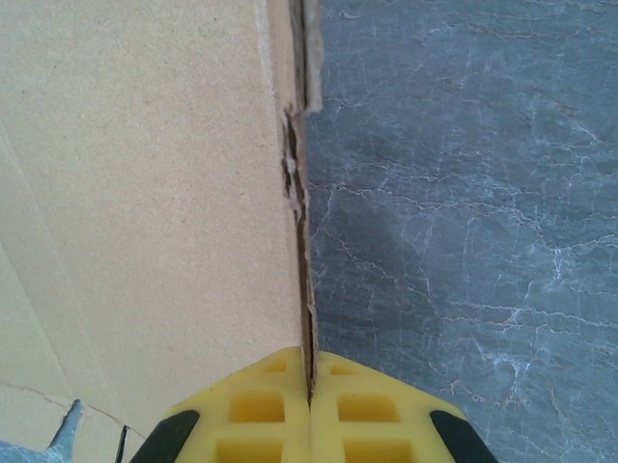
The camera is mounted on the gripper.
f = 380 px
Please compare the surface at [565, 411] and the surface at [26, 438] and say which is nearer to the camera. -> surface at [565, 411]
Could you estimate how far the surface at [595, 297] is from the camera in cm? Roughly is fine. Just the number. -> 22
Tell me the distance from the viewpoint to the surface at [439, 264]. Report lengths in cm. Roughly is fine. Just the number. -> 24
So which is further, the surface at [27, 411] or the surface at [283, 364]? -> surface at [27, 411]
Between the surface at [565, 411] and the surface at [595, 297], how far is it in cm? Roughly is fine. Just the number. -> 7
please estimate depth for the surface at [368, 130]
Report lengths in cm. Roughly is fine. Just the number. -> 26
